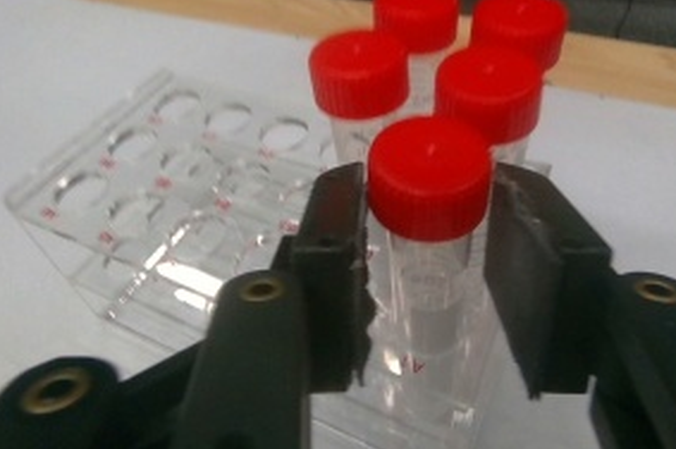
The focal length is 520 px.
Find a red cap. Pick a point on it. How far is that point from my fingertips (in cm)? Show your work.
Where the fingertips would meet: at (417, 210), depth ≈ 11.2 cm
Red cap: at (428, 163), depth ≈ 7.6 cm
Ahead = object depth - fingertip depth = 7.6 - 11.2 = -3.6 cm
Right of the fingertips ≈ -0.1 cm
Down from the fingertips ≈ -0.9 cm
Total distance = √(ahead² + right² + down²) = √((-3.6)² + (-0.1)² + (-0.9)²) = 3.7 cm
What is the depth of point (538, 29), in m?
0.110
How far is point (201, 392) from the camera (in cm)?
5.1
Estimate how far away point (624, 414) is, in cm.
6.5
